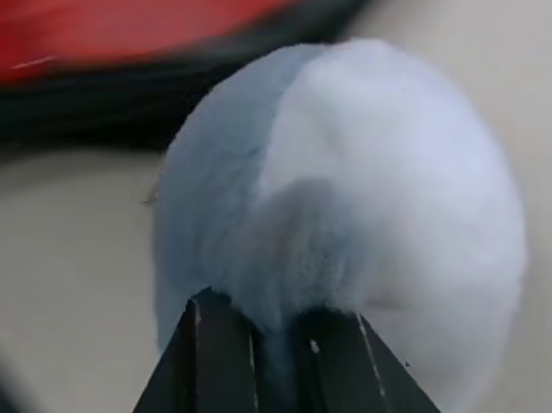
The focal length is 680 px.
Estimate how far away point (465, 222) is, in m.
0.098
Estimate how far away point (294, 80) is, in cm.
9.9
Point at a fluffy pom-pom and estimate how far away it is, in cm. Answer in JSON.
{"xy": [360, 214], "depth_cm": 8.9}
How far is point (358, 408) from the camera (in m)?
0.068
